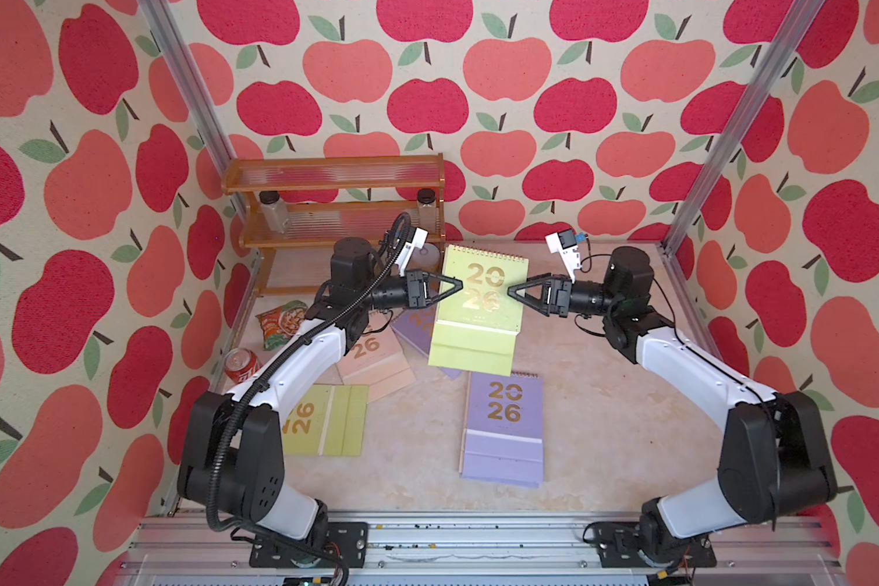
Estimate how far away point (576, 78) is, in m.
0.923
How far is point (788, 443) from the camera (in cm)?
48.9
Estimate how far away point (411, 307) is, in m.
0.684
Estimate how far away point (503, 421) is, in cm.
85.5
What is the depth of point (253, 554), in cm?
74.4
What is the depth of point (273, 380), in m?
0.498
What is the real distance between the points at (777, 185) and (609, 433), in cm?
61.1
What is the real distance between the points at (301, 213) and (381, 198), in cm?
23.1
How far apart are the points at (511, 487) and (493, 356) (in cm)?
27.6
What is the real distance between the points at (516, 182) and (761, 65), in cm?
55.5
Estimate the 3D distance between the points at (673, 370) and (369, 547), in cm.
60.4
